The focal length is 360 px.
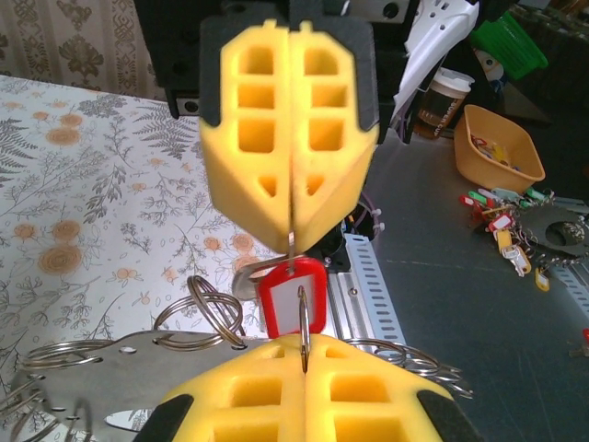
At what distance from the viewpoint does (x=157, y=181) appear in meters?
0.495

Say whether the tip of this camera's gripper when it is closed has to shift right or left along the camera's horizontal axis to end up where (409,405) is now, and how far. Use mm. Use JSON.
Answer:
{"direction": "right", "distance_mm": 17}

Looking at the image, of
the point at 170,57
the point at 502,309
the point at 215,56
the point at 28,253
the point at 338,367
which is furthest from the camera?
the point at 502,309

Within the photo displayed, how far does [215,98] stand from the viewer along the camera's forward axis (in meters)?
0.097

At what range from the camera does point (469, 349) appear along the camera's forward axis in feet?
1.460

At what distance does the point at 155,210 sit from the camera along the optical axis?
1.508ft

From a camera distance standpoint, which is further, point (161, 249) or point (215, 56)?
point (161, 249)

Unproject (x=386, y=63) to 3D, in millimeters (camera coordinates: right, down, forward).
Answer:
(36, -64, 144)

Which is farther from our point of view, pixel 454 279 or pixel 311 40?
pixel 454 279

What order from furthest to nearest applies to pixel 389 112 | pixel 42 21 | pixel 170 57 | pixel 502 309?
pixel 42 21, pixel 502 309, pixel 389 112, pixel 170 57

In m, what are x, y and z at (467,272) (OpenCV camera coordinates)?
(0.258, 0.077, 0.541)

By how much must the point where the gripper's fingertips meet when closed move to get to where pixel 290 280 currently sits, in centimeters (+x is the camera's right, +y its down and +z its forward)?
(-0.4, -1.7, 1.1)

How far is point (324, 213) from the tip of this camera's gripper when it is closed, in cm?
3.7

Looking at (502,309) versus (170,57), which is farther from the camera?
(502,309)

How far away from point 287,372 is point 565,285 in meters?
0.680

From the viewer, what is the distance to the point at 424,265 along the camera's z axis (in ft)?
1.723

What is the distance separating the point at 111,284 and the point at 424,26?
437mm

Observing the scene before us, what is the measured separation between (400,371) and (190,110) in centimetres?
13.9

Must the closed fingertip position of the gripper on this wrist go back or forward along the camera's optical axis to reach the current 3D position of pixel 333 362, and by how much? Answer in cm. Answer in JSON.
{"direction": "back", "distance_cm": 1.9}

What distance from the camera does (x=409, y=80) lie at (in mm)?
401

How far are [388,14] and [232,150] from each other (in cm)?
8.9

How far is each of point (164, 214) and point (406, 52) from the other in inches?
15.23

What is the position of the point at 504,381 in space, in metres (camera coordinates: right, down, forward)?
(0.250, 0.193, 0.428)

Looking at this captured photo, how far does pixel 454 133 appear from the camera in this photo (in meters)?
0.821

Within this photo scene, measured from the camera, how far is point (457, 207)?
0.651 m

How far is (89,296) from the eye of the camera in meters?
0.362

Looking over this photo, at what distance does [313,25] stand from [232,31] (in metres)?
0.025
